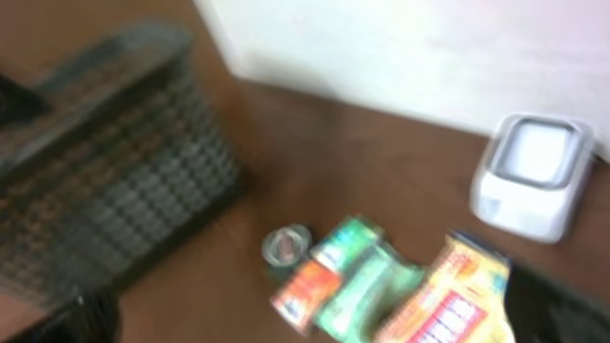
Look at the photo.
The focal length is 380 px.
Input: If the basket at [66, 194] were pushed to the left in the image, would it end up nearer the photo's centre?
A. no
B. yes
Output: A
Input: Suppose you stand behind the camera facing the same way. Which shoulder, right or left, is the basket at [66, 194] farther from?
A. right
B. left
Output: A
